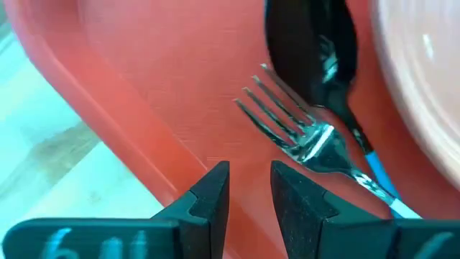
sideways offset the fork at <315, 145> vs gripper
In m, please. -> Right: 0.031 metres
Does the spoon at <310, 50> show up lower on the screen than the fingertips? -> No
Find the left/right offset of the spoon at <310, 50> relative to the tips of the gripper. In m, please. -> Right: 0.028 metres
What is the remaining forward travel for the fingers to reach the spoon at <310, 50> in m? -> 0.023 metres
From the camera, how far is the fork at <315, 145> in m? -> 0.114 metres
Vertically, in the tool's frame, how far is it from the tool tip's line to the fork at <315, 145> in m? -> Up: 0.010 metres
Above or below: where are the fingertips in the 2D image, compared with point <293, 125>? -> Below
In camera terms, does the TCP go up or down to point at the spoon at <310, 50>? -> Up
